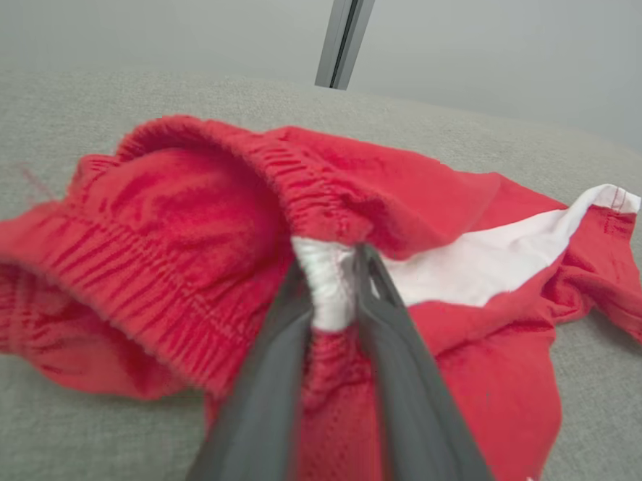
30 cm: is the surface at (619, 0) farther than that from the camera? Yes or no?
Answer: Yes
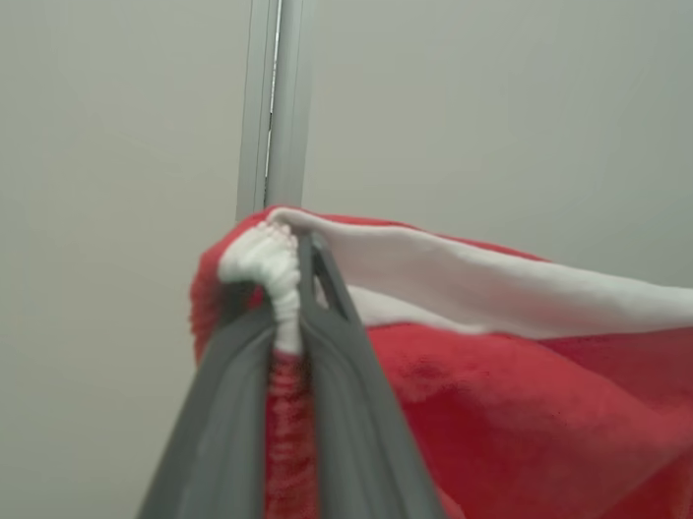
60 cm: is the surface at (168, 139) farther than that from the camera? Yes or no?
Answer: No
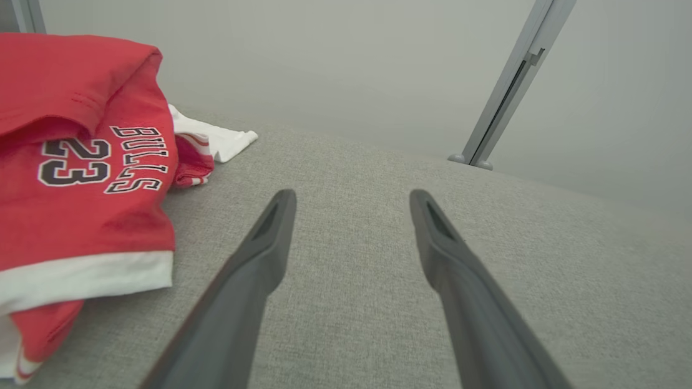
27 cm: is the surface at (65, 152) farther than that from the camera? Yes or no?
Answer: No
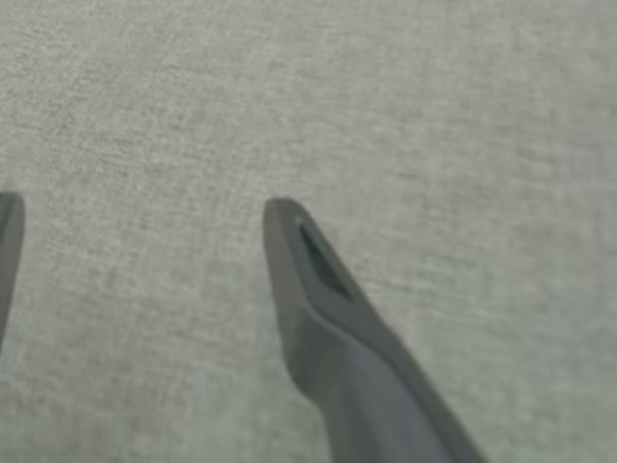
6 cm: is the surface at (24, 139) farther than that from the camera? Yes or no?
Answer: Yes
